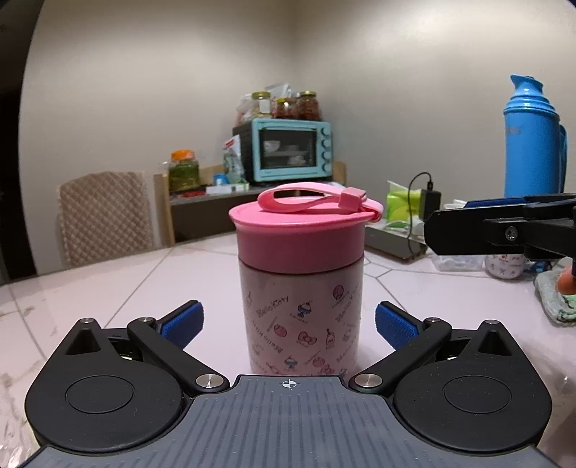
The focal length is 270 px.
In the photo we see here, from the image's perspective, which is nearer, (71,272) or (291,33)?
(71,272)

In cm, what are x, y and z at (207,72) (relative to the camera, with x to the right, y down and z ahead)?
(-43.3, -87.5, 118.7)

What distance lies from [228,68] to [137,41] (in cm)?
53.7

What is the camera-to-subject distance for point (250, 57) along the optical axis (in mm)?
1286

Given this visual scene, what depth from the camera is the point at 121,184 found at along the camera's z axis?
3.254ft

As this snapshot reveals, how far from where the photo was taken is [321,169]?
4.427 ft

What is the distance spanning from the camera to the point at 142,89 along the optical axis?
103.0 cm

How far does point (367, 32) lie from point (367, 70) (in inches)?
8.47

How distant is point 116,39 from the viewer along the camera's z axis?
86.5cm

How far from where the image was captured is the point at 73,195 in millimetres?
859

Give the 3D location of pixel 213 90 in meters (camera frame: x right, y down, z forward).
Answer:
(-0.399, -0.772, 1.231)

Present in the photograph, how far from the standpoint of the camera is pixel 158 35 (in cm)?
98.0

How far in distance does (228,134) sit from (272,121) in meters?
0.307

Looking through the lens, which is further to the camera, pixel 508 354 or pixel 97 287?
pixel 97 287

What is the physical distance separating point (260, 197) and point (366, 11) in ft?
4.571

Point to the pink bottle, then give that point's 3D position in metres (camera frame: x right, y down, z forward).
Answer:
[301,288], at (0.007, 0.027, 0.146)

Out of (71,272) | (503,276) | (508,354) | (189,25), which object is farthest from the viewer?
(189,25)

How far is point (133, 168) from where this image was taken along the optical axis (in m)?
1.105
